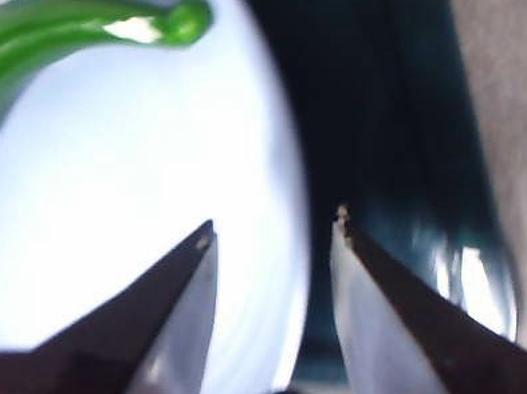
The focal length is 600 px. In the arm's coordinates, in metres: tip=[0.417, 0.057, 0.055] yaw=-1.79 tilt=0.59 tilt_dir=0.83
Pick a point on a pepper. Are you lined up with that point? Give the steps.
Pepper: at (12, 86)
Going straight down, the gripper lands at: (303, 251)
Offset right in the picture: about -0.096 m
Offset up in the picture: about 0.034 m
Picture right, in the arm's axes = (cos(yaw), sin(yaw)) = (cos(-1.79), sin(-1.79)) = (-0.217, -0.976)
Picture up, in the arm's axes = (-sin(yaw), cos(yaw)) = (0.976, -0.217)
Move = offset right * picture right + offset up * picture up = -0.096 * (-0.217, -0.976) + 0.034 * (0.976, -0.217) = (0.054, 0.086) m
New position = tip + move = (0.417, 0.057) + (0.054, 0.086) = (0.471, 0.143) m
Length of the move = sqrt(0.054^2 + 0.086^2) = 0.102 m
Lined up (within 0.02 m)? 0.102 >= 0.02, so no
